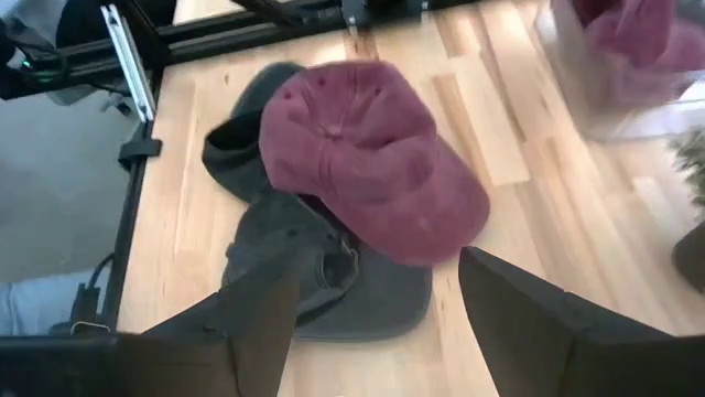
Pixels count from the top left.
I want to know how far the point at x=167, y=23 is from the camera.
63.1 cm.
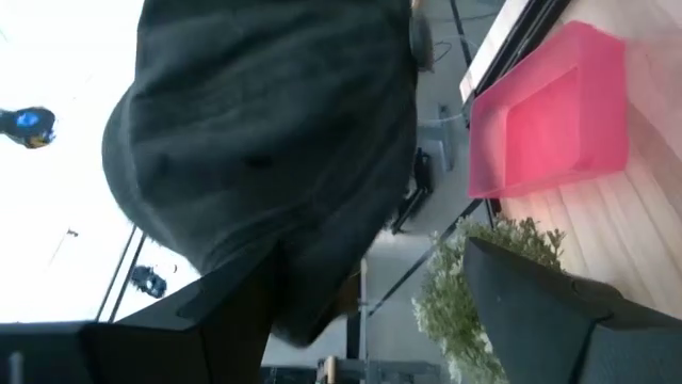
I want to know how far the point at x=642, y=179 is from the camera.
37.1 cm.
